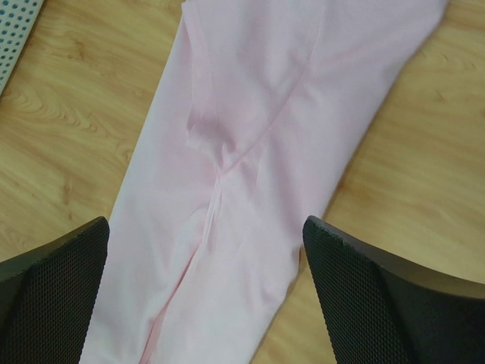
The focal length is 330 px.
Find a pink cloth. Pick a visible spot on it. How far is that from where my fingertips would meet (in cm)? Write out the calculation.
Where the fingertips would meet: pixel (207, 218), depth ~ 14.9 cm
Pink cloth: pixel (284, 67), depth ~ 28.6 cm
Ahead = object depth - fingertip depth = 28.6 - 14.9 = 13.7 cm
Right of the fingertips ~ 6.7 cm
Down from the fingertips ~ -11.7 cm
Straight-line distance = sqrt(ahead**2 + right**2 + down**2) = sqrt(13.7**2 + 6.7**2 + (-11.7)**2) = 19.2 cm
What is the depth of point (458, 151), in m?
0.238
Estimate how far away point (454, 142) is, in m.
0.238
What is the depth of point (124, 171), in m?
0.379
